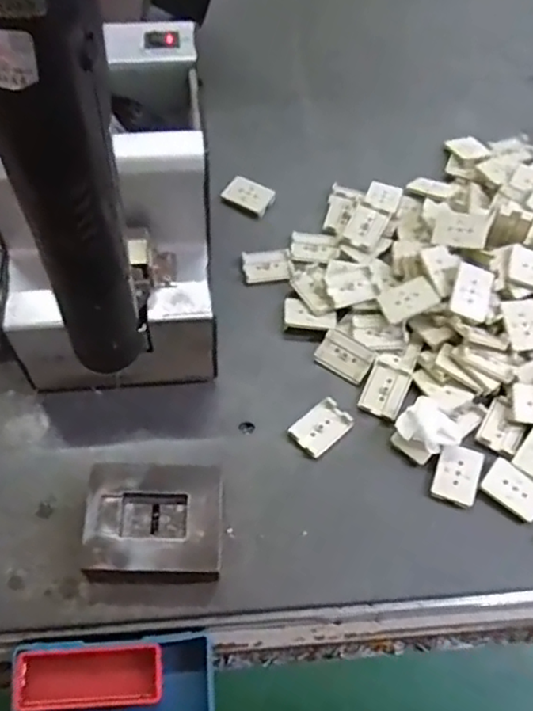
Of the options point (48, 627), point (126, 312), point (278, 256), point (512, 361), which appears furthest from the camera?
point (278, 256)

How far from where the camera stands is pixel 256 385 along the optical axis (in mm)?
444

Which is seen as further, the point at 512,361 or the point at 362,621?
the point at 512,361

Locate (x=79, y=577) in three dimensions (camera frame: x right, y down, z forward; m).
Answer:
(-0.112, 0.133, 0.363)

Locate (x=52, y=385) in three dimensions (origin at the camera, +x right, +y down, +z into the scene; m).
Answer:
(-0.143, 0.020, 0.414)

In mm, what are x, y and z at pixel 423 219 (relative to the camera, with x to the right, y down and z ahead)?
(119, -103, 499)

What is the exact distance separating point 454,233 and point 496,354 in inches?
3.83

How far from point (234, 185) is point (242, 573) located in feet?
1.020

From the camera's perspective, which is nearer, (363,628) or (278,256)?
(363,628)

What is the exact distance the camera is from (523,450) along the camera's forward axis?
420 millimetres

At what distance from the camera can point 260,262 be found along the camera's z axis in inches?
19.38

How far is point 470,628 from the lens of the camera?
1.322 ft

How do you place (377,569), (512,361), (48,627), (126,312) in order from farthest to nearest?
(512,361) > (377,569) > (48,627) > (126,312)

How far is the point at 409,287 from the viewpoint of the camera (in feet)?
1.514

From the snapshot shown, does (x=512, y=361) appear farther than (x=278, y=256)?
No

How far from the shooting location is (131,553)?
35.4 cm

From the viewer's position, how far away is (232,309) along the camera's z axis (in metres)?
0.474

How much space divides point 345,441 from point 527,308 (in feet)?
0.537

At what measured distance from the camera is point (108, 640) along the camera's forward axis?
1.167 feet

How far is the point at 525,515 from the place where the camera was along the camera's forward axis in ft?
1.313

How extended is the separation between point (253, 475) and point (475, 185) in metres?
0.306

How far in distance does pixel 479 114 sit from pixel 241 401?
14.43 inches

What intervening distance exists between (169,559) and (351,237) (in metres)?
0.283
